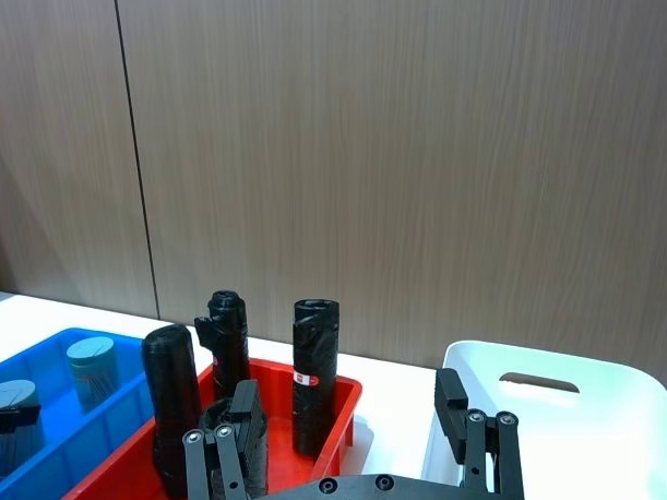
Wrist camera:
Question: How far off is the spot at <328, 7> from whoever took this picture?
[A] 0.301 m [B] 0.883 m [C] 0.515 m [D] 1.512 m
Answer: C

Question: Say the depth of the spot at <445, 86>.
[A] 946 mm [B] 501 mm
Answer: B

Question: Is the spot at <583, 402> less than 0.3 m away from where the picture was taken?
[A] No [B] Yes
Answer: A

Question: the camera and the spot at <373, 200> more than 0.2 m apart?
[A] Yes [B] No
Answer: A

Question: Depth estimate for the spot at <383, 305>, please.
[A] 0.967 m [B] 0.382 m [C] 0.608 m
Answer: C

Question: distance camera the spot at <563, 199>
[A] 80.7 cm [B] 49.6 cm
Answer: B

